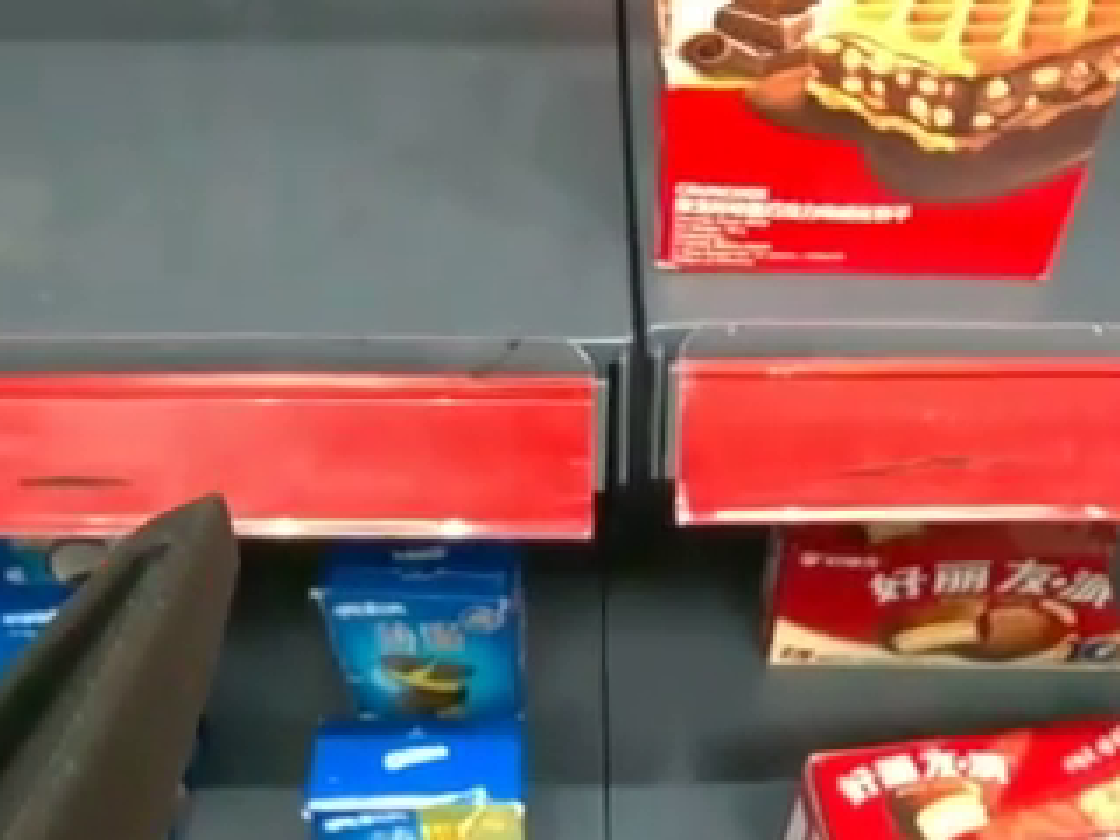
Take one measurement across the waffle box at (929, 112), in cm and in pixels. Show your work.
Actual size ~ 9.3 cm
Edges: (659, 112), (1107, 112)
Size in the image = 1107 - 659 = 448 px
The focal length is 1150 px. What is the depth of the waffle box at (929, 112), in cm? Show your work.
Depth = focal length * actual size / size in the image = 1150 * 9.3 / 448 = 23.9 cm
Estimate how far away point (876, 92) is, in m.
0.233
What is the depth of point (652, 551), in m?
0.725
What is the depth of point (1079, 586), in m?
0.619
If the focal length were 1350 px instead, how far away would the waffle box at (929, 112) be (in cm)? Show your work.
Depth = focal length * actual size / size in the image = 1350 * 9.3 / 448 = 28.0 cm
